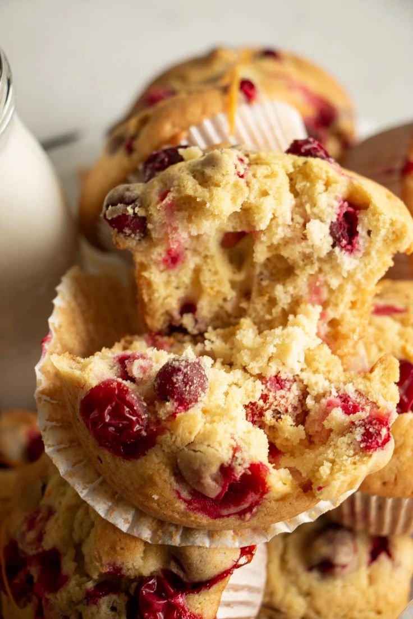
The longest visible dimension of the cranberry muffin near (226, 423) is 69 mm.
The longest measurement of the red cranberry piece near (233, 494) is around 16 mm.
